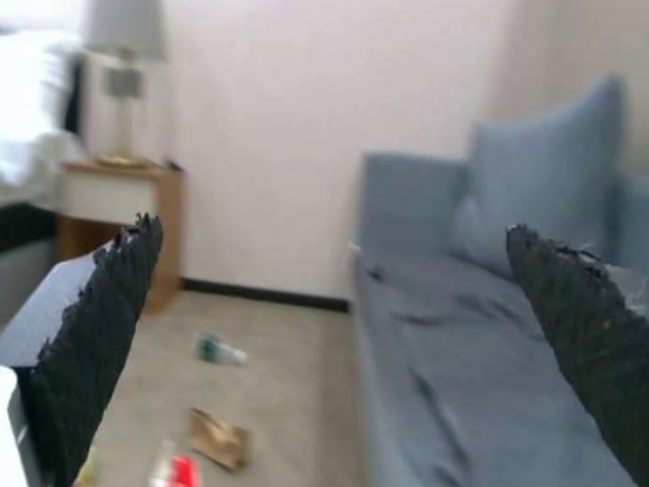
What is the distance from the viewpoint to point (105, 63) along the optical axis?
1868mm

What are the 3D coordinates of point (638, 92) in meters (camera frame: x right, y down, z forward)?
(0.980, -0.357, 1.346)

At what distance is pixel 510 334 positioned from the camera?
2.909ft

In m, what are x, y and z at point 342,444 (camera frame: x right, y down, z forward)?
(0.047, 0.404, 1.119)

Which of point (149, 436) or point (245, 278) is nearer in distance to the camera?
point (149, 436)

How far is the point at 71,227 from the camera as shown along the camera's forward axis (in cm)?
164.1

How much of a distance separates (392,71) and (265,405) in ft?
4.07

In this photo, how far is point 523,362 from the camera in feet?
2.54

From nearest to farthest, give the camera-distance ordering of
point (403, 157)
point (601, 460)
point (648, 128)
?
point (601, 460)
point (648, 128)
point (403, 157)

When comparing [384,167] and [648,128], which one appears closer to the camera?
[648,128]

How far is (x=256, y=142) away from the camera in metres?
1.92

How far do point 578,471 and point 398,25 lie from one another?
1.63 metres

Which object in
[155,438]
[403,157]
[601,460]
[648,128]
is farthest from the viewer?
[403,157]

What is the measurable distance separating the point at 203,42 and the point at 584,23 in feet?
5.16

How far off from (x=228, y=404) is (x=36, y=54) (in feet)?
4.75

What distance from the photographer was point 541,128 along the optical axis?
132.9cm

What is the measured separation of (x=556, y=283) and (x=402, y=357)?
66.4 centimetres

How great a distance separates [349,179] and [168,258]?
865 mm

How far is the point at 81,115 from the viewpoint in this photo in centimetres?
188.3

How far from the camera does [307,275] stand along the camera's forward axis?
199.0cm

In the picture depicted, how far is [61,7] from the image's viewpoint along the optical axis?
1.85 m

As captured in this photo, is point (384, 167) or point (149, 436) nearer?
point (149, 436)

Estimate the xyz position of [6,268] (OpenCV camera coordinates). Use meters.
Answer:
(-1.121, 0.068, 1.376)
